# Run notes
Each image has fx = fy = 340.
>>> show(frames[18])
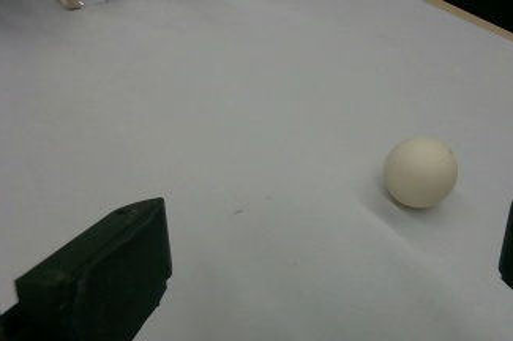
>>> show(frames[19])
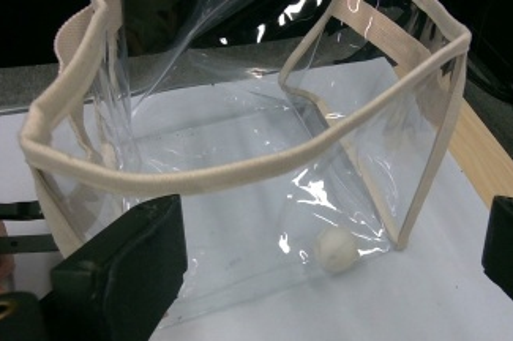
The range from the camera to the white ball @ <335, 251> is 32 centimeters.
